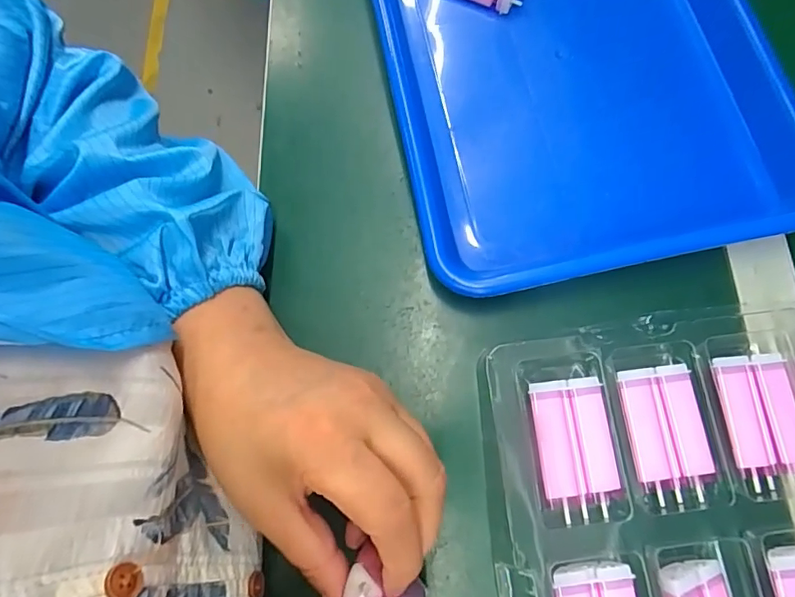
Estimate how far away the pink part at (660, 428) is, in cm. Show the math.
Edges: (646, 367), (682, 511)
True span: about 7.9 cm
Apparent span = sqrt((682 - 646)^2 + (511 - 367)^2) = 148 px
Focal length: about 500 px
Depth = focal length * true span / apparent span = 500 * 7.9 / 148 = 26.7 cm
